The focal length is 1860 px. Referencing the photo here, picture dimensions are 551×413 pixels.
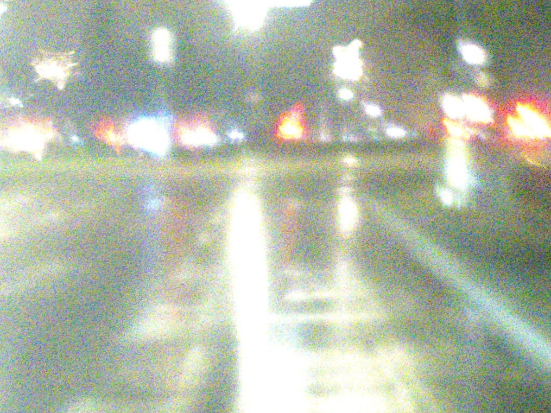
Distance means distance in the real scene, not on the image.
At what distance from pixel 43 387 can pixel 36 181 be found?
141 ft

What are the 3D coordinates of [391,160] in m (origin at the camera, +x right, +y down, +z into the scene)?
(3.35, -1.31, 53.81)

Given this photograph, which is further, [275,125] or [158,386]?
[275,125]

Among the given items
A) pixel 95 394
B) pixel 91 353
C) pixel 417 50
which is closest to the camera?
pixel 95 394

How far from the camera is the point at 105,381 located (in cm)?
1226

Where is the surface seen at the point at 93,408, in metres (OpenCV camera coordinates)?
(-1.05, 1.16, 10.74)

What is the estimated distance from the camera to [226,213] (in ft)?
178

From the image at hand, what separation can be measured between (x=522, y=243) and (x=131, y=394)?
14230 mm

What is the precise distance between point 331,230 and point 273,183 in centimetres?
219

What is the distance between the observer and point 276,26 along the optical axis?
177 feet

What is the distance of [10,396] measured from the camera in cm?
1161

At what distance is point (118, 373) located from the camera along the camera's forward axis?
1277 cm

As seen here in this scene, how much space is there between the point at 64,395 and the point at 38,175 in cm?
4351

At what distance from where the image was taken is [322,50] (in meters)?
53.9

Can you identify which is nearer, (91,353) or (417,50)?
(91,353)

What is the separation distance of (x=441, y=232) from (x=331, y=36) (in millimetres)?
26345

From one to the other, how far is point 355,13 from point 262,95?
11.7 feet

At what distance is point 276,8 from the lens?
53.8m

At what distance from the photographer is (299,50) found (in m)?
53.9

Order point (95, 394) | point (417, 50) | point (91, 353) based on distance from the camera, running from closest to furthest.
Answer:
point (95, 394), point (91, 353), point (417, 50)

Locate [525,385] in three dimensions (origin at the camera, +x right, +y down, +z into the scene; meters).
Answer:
(1.64, 1.17, 12.25)

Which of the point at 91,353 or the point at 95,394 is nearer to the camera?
the point at 95,394

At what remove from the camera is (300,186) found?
177ft
